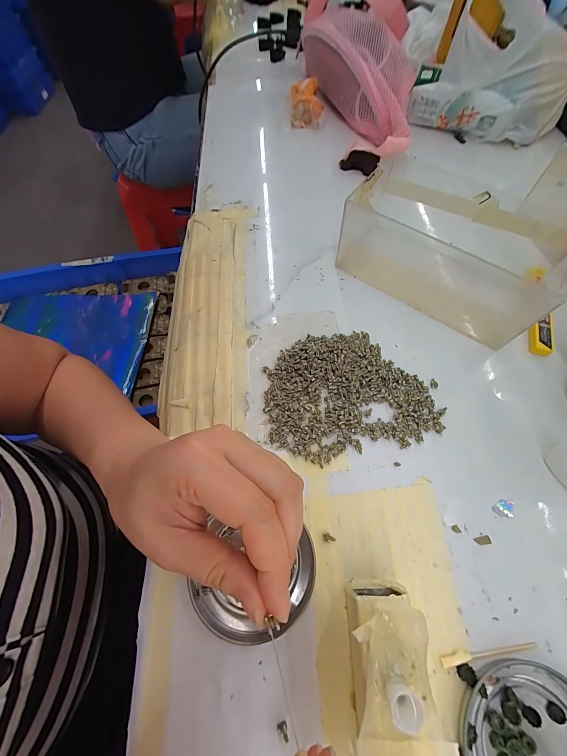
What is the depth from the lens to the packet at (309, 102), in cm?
42.3
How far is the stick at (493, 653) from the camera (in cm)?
17.5
